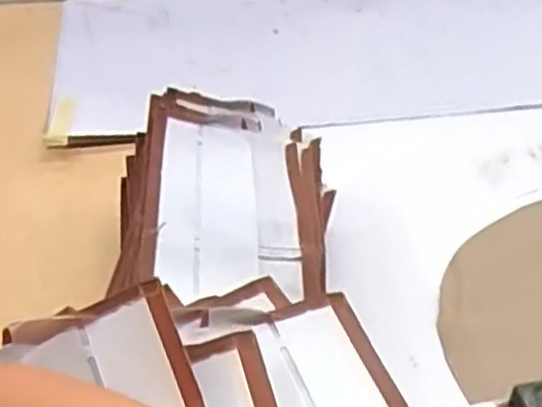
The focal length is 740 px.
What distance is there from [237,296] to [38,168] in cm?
34.5

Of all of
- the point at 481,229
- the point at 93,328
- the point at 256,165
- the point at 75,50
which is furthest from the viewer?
the point at 75,50

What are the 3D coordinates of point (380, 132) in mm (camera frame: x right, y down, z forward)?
(100, -65, 682)

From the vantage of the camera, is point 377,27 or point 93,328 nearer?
point 93,328

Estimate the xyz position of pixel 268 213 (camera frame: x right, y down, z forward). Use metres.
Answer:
(-0.002, 0.007, 0.486)

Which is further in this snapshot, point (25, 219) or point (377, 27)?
point (377, 27)

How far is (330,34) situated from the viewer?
0.796 metres

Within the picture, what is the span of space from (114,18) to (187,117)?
1.086 feet

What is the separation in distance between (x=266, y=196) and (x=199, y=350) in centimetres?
17.0

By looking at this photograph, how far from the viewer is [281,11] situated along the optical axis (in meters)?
0.819

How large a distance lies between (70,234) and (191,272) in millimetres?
237

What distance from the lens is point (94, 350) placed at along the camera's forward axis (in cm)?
33.7

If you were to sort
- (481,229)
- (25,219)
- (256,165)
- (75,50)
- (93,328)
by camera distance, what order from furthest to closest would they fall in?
(75,50)
(25,219)
(481,229)
(256,165)
(93,328)

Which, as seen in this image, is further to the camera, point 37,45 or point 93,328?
point 37,45

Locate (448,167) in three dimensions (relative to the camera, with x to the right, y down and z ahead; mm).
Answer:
(152, -31, 638)

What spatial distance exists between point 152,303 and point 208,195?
159mm

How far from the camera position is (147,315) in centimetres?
34.4

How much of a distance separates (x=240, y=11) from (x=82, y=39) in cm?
17.5

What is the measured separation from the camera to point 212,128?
54.0cm

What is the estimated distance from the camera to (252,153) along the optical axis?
534mm

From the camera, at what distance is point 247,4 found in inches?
32.57

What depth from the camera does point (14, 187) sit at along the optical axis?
2.169 ft

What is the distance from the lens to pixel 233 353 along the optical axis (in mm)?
345
